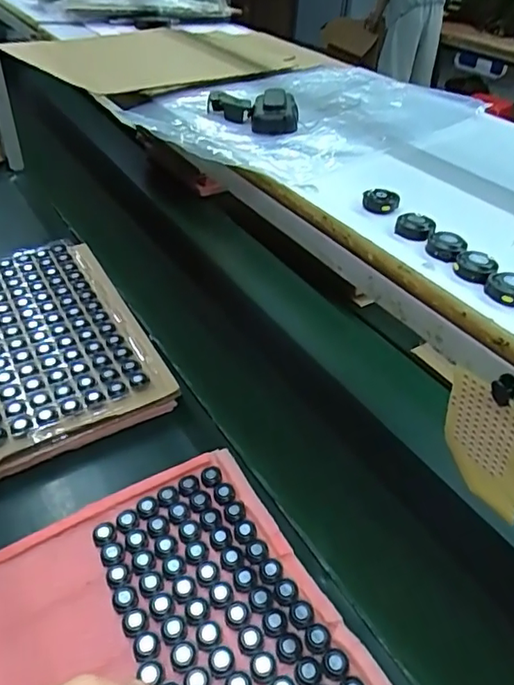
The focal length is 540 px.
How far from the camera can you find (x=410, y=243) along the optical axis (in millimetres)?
435

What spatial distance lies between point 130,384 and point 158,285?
0.608 meters

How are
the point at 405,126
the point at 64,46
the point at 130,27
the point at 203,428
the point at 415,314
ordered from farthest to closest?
the point at 130,27, the point at 64,46, the point at 203,428, the point at 405,126, the point at 415,314

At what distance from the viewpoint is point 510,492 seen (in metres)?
0.396

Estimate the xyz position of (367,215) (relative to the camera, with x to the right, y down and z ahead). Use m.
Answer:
(0.097, -0.111, 0.474)

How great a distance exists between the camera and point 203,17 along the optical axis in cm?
126.0

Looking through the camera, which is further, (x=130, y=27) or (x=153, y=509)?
(x=130, y=27)

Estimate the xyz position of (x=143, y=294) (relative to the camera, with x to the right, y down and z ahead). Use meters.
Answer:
(-0.303, -0.127, 1.446)

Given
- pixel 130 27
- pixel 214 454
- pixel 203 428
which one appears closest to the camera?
pixel 214 454

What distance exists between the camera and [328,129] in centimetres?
63.3

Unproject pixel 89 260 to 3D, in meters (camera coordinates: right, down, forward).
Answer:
(-0.361, -0.178, 1.172)

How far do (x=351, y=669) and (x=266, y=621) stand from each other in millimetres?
104

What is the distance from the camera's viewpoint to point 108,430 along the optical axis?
84.5cm

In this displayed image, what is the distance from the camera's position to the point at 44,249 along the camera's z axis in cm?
119.5

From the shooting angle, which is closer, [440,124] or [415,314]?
[415,314]

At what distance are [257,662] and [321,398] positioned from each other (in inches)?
19.52

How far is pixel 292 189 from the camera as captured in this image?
51.4 centimetres

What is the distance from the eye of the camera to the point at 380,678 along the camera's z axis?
577mm

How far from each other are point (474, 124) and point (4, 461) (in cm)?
79.2

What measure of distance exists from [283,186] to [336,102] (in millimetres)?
280

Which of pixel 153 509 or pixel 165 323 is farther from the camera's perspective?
pixel 165 323

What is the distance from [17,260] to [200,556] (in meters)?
0.779

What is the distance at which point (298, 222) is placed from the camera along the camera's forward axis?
0.504m
